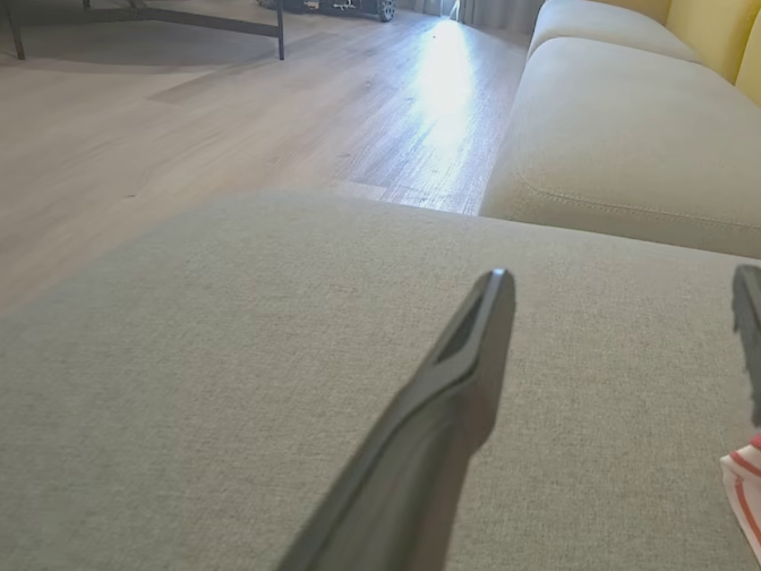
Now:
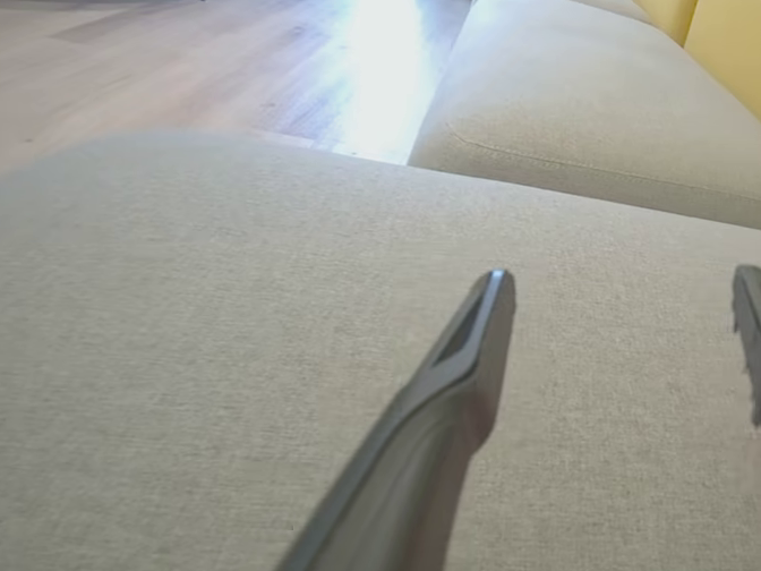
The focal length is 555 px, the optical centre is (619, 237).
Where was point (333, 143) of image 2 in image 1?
[404, 190]
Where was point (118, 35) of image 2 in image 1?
[208, 95]
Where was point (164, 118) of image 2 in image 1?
[251, 171]
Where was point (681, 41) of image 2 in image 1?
[733, 80]
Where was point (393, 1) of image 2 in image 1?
[454, 53]
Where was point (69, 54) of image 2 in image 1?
[166, 114]
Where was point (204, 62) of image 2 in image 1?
[285, 117]
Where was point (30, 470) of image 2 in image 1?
[189, 516]
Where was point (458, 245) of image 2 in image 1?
[545, 296]
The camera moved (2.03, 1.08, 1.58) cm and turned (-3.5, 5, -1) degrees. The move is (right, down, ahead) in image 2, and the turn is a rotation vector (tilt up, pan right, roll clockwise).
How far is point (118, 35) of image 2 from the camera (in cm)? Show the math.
Match in image 1: (208, 95)
Lens distortion: too large to triangulate
Depth by eye ≈ 139.3 cm
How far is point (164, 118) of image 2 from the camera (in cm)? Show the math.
Match in image 1: (251, 171)
Lens distortion: too large to triangulate
Depth by eye ≈ 111.9 cm
